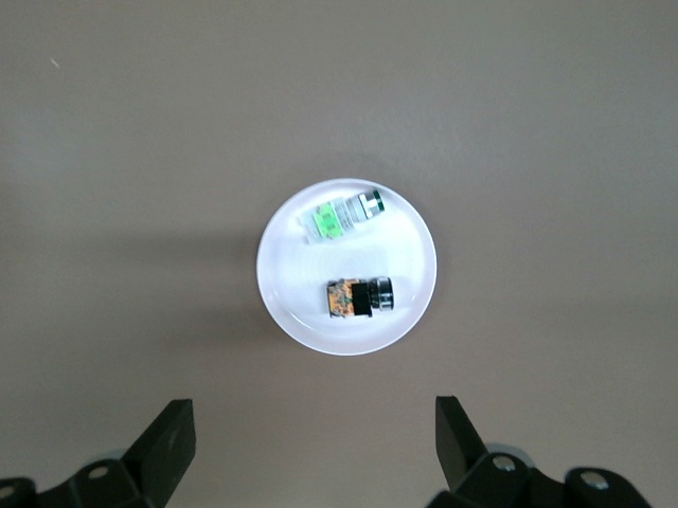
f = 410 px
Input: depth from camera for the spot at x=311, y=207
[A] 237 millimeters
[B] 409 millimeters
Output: [B]
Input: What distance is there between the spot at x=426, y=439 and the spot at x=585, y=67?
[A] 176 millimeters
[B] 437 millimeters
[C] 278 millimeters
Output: [B]
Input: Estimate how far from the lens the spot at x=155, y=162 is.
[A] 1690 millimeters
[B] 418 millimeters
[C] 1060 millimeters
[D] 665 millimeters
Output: [B]
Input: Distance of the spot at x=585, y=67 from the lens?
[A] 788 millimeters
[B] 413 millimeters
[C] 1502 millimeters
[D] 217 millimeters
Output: [B]
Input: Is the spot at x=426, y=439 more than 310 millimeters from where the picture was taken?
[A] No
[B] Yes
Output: [B]
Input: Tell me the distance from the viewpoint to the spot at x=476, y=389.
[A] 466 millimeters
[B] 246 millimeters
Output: [A]
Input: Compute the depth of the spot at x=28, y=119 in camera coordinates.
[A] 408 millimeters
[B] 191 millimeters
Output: [A]
